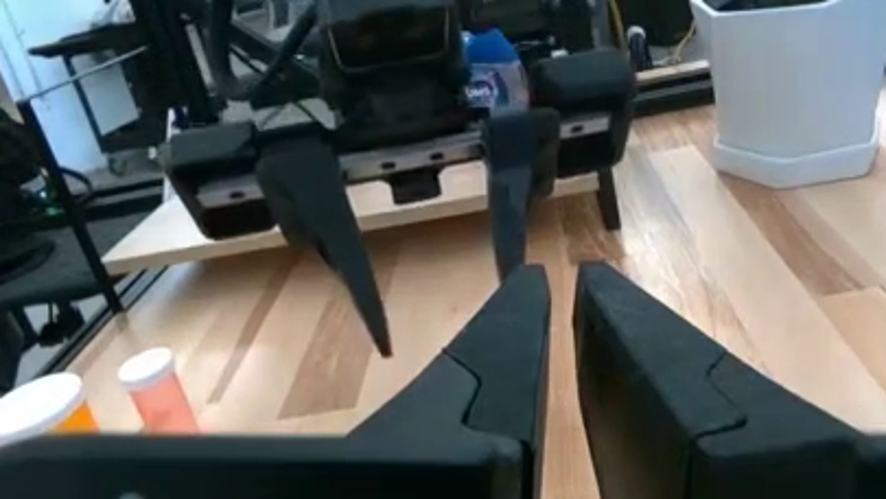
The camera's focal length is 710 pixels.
Along the tool axis, the bottle located at 502,95 sits beyond the tool tip by 7.2in.
